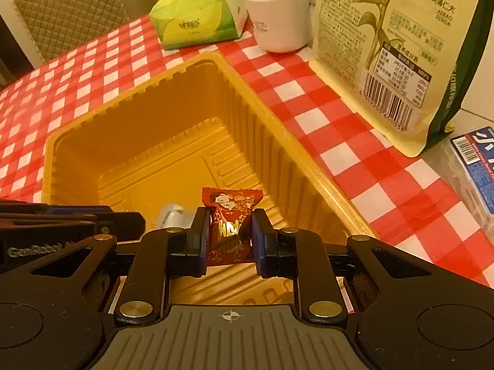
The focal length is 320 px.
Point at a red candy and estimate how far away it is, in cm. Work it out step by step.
Position in the image: (231, 220)
Opposite edges: (232, 189), (232, 264)
Apparent size = 264 - 189 = 75 px
Real size ≈ 3.3 cm
Depth = focal length × real size / apparent size = 320 × 3.3 / 75 = 14.1 cm
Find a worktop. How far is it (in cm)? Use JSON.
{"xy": [317, 116], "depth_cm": 32.3}
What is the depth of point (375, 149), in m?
0.272
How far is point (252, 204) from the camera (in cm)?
14.0
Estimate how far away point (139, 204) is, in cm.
30.8
